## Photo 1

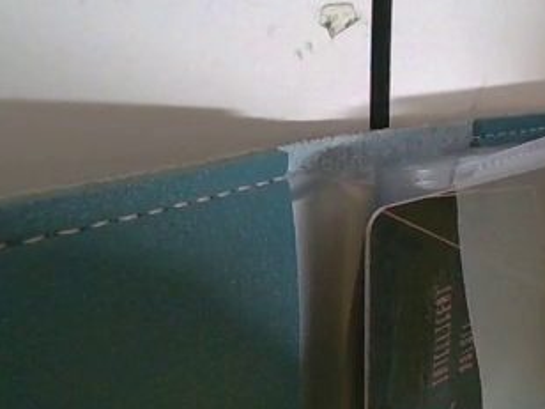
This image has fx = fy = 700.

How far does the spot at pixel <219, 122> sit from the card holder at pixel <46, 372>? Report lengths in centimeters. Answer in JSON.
{"estimate_cm": 3.3}
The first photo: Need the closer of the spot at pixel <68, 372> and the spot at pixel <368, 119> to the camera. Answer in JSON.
{"estimate": "spot at pixel <68, 372>"}
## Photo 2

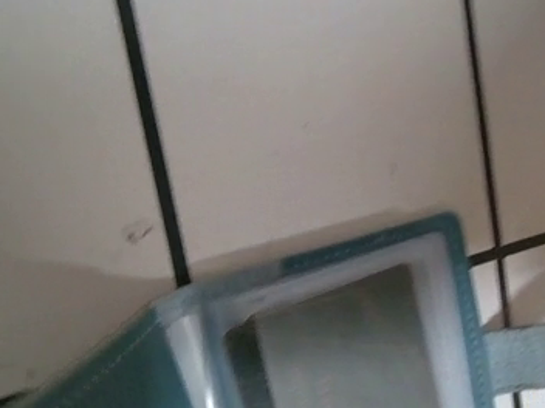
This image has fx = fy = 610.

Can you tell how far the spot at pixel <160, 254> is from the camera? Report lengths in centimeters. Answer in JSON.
{"estimate_cm": 14.5}
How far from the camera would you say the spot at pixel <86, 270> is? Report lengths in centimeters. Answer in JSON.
{"estimate_cm": 13.8}
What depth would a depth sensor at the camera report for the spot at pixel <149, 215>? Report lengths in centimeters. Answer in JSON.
{"estimate_cm": 14.4}
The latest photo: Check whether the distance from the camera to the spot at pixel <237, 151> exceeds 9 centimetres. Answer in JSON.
{"estimate": true}
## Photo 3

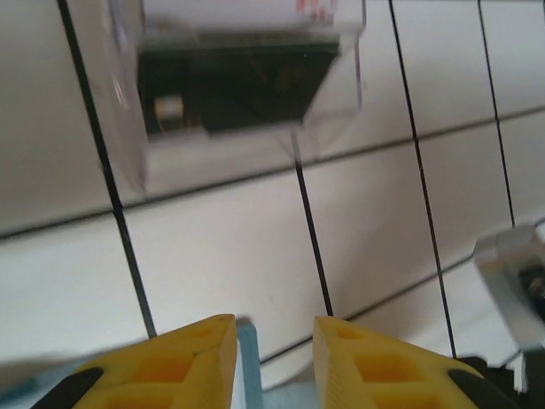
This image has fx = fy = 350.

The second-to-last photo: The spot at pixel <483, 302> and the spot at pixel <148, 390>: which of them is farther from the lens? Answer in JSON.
{"estimate": "spot at pixel <483, 302>"}
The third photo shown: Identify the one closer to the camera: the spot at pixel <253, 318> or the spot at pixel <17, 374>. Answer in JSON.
{"estimate": "spot at pixel <17, 374>"}
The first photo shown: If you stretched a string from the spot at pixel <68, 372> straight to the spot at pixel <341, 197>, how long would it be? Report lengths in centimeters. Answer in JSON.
{"estimate_cm": 4.0}
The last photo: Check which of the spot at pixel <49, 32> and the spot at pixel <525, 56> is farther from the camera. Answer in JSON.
{"estimate": "spot at pixel <525, 56>"}
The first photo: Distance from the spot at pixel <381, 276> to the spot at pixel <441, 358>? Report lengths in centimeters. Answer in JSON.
{"estimate_cm": 2.1}
